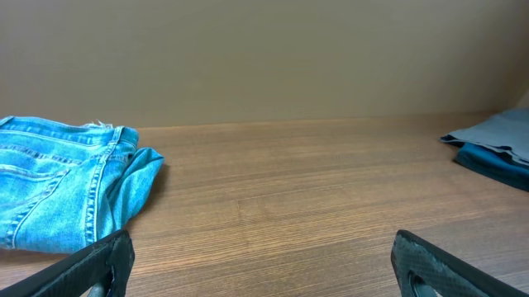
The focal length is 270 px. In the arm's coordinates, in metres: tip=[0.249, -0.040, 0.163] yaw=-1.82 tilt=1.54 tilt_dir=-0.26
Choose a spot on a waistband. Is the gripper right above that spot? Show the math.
Waistband: at (91, 134)
Going straight down, the gripper lands: below the picture
Offset right in the picture: about -0.264 m
Offset up in the picture: about 0.312 m
Picture right, in the arm's axes = (cos(yaw), sin(yaw)) = (cos(-1.82), sin(-1.82)) = (-0.247, -0.969)
Picture up, in the arm's axes = (-sin(yaw), cos(yaw)) = (0.969, -0.247)
Move = offset right * picture right + offset up * picture up = -0.264 * (-0.247, -0.969) + 0.312 * (0.969, -0.247) = (0.368, 0.179) m
New position = tip + move = (0.249, -0.040) + (0.368, 0.179) = (0.617, 0.139) m
Length of the move = sqrt(0.368^2 + 0.179^2) = 0.409 m
Lined up (within 0.02 m)? 0.409 >= 0.02, so no
